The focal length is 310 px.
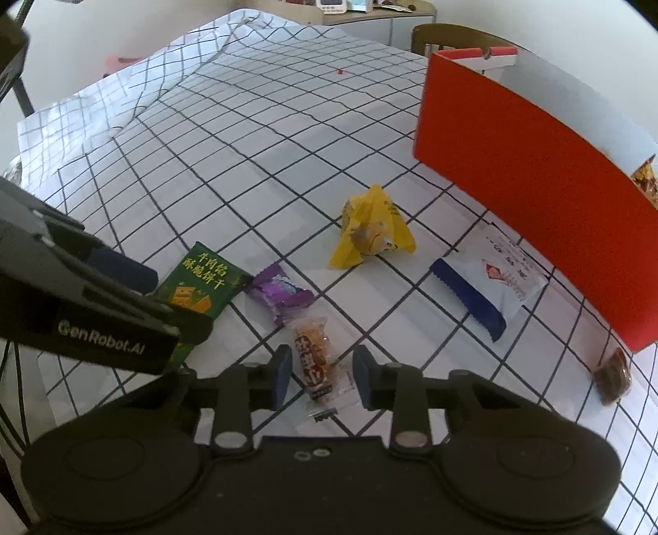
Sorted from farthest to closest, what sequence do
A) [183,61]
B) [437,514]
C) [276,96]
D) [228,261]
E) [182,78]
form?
[183,61], [182,78], [276,96], [228,261], [437,514]

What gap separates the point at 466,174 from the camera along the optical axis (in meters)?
0.23

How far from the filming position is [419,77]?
382 mm

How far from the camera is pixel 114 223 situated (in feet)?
0.77

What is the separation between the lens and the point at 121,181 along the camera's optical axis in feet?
0.88

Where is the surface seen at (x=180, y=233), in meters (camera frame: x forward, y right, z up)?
(0.223, -0.113, 0.037)

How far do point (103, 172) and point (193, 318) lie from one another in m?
0.28

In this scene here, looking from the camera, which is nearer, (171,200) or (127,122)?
(171,200)

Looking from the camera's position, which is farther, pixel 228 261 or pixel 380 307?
pixel 228 261

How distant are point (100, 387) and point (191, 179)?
0.645ft

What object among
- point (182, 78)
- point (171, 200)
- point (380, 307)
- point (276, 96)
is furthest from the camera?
point (182, 78)

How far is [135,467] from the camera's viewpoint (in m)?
0.04

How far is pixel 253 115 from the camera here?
316 mm

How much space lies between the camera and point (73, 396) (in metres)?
0.15

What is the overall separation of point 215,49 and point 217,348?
2.046ft

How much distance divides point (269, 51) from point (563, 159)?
1.810ft

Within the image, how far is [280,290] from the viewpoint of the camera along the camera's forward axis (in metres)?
0.19

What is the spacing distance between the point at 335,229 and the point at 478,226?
0.12 m

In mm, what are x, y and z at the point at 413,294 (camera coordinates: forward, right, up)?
(192, 58, -9)

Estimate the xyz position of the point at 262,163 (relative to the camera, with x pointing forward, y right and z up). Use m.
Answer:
(0.264, -0.056, 0.108)

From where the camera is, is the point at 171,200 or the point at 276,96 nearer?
the point at 171,200

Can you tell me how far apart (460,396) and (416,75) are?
1.598 feet

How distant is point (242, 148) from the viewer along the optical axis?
10.97 inches
